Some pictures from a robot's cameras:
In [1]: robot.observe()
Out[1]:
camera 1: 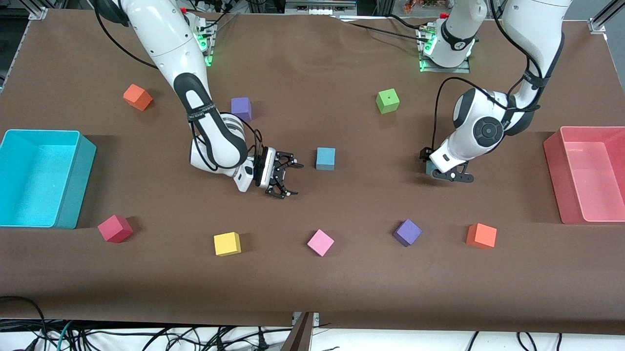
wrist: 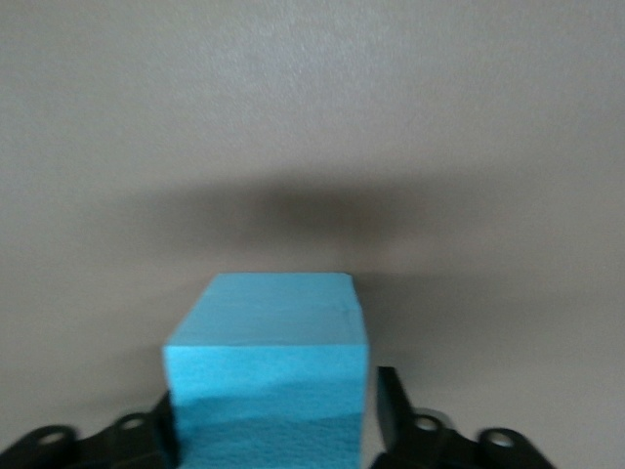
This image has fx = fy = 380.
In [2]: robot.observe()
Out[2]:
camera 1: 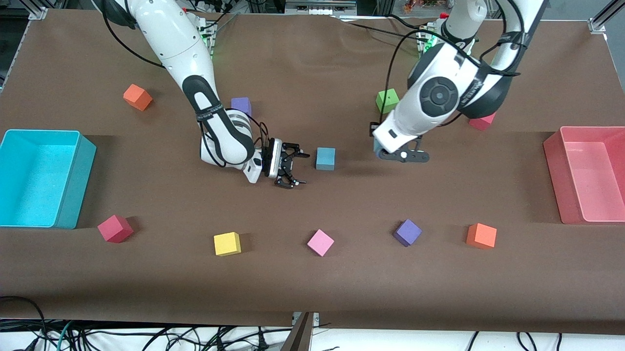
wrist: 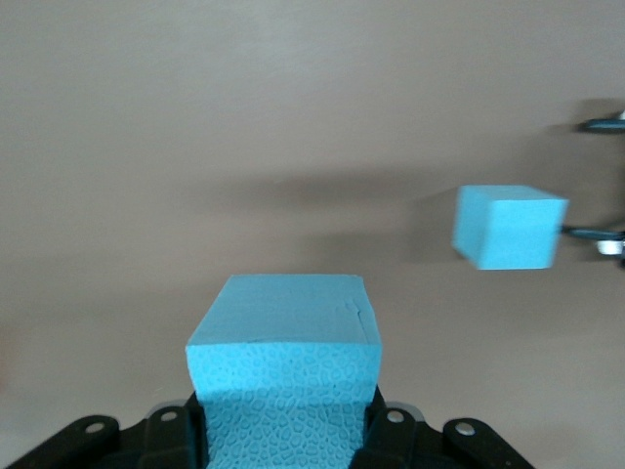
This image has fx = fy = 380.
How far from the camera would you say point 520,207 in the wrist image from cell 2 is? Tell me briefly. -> About 29.9 cm from the camera.
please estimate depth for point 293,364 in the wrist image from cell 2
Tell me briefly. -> Its depth is about 11.7 cm.
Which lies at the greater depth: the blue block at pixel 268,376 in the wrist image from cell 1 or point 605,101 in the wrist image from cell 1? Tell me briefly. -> My answer is point 605,101 in the wrist image from cell 1.
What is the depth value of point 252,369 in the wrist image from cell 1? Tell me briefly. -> That's 11.4 cm.
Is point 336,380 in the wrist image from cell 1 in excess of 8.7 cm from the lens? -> Yep
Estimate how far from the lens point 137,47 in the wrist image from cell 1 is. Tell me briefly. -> 14.4 cm or so.
